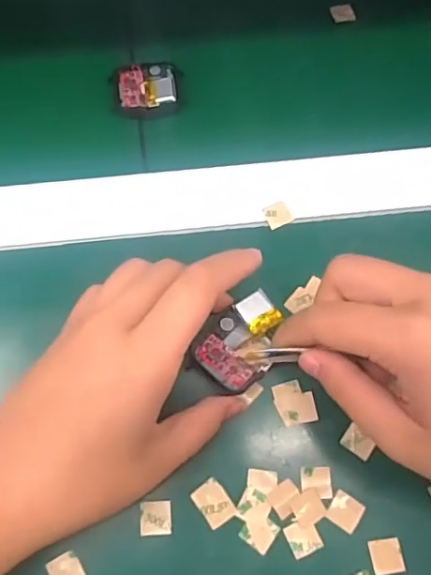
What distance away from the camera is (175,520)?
26.9 cm

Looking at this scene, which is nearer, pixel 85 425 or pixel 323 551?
pixel 85 425

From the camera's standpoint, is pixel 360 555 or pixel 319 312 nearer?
pixel 319 312

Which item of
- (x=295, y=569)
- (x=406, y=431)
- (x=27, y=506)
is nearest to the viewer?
(x=27, y=506)

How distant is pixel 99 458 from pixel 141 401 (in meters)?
0.028

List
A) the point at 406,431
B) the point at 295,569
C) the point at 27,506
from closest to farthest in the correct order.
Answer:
1. the point at 27,506
2. the point at 406,431
3. the point at 295,569

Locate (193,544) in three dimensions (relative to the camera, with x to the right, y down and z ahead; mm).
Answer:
(-11, 126, 267)

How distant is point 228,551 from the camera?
267mm

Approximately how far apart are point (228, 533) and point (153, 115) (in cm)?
24.4

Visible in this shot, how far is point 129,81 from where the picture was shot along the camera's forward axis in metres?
0.342

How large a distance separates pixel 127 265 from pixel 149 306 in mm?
46

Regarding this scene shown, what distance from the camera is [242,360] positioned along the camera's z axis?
0.935ft

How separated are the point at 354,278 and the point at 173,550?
0.516ft

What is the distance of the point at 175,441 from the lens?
0.246m

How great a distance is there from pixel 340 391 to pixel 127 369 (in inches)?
3.83

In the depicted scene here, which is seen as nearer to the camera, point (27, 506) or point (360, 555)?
point (27, 506)

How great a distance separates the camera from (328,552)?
271mm

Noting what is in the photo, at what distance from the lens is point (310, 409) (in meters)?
0.288

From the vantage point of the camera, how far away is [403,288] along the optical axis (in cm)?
23.3

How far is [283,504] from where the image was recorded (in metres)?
0.273

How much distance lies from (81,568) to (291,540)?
0.338 ft

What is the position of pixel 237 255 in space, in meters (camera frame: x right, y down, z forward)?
(0.010, -0.015, 0.254)

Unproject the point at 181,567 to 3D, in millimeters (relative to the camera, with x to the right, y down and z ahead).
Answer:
(-17, 135, 264)
